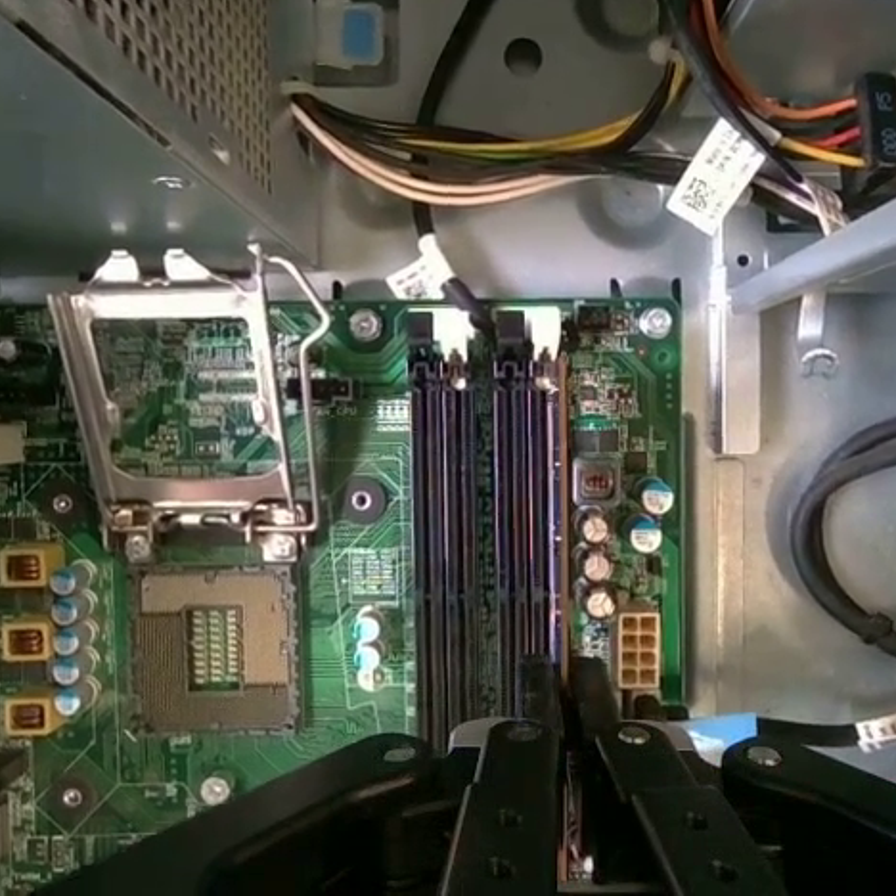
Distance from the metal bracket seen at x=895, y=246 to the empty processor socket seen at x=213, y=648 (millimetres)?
174 millimetres.
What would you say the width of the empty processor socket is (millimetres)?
40 millimetres.
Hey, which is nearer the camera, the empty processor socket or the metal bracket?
The metal bracket.
